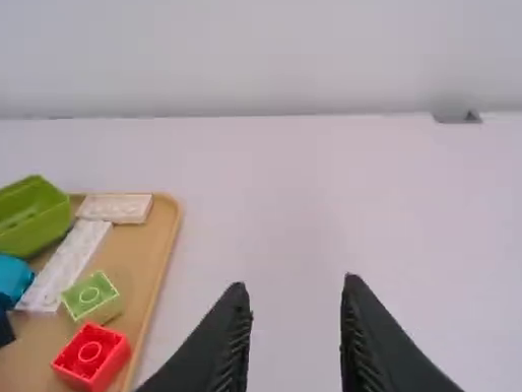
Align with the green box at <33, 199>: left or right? left
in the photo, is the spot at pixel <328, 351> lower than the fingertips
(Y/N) Y.
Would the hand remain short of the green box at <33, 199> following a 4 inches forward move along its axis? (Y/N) Y.
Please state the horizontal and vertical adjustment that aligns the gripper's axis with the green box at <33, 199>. Left by 9.4 inches, down by 4.8 inches.
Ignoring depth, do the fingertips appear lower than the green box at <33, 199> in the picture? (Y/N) Y.
